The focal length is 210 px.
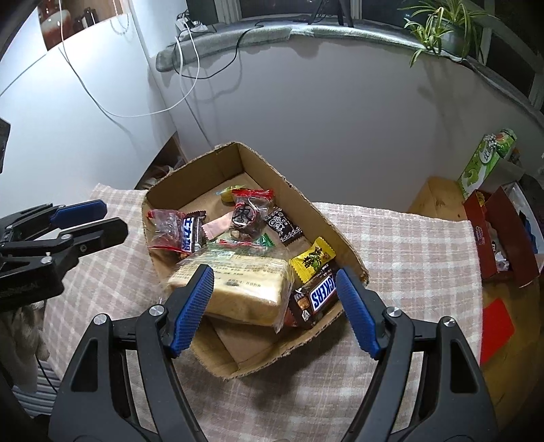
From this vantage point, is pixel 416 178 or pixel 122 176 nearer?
pixel 122 176

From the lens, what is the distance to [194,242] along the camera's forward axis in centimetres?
24.5

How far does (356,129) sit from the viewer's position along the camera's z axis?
551 mm

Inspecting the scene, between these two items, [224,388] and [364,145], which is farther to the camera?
[364,145]

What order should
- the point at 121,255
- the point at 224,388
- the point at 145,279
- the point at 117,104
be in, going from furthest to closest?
the point at 117,104 → the point at 121,255 → the point at 145,279 → the point at 224,388

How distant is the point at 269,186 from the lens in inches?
11.00

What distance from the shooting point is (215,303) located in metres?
0.163

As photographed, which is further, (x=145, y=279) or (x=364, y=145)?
(x=364, y=145)

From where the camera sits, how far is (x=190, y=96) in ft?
1.839

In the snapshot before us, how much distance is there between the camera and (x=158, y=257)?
8.40 inches

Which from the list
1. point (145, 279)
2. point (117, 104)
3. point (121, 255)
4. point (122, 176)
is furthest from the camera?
point (122, 176)

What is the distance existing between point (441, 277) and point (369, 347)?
23.7 centimetres

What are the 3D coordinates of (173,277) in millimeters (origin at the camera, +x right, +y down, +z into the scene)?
(-90, 52, 171)

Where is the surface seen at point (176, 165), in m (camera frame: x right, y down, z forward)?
(-0.391, -0.227, 0.779)

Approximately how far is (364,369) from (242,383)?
134 millimetres

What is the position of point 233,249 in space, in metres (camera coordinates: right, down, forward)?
(-0.043, 0.032, 0.229)

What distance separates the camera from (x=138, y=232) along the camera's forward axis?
29.8cm

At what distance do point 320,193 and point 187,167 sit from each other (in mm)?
641

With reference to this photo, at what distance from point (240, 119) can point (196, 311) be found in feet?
2.127

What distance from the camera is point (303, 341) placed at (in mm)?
148

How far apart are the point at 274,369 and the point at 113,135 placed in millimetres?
642

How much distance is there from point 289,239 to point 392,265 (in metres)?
0.137

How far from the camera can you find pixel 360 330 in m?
0.077
